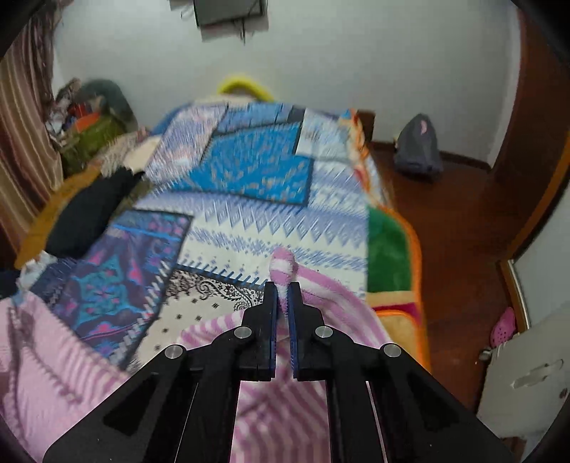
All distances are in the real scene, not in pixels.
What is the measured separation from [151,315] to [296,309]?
0.213 m

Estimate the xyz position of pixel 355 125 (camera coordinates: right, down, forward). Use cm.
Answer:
(27.3, -38.9, 66.7)

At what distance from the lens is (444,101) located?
0.992m

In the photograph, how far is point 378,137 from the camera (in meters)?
1.351

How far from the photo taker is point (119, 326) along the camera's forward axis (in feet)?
0.664

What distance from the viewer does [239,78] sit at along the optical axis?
1.116m

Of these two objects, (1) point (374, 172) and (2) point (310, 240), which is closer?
(2) point (310, 240)

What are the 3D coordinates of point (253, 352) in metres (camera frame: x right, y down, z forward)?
(-0.009, 0.043, 0.073)

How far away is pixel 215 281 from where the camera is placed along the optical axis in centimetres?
25.4

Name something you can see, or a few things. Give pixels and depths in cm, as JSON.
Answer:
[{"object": "grey bag", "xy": [418, 149], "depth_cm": 104.9}, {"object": "pants", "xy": [285, 270], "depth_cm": 14.5}]

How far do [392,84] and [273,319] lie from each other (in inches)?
61.39

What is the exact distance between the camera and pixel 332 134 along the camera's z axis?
1.379ft

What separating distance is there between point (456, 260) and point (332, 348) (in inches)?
42.86

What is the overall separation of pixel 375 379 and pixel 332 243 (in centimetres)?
21.8

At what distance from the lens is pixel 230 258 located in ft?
0.883

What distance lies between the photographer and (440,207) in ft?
3.258

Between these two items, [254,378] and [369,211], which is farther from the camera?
[369,211]

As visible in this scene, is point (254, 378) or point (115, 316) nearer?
point (254, 378)
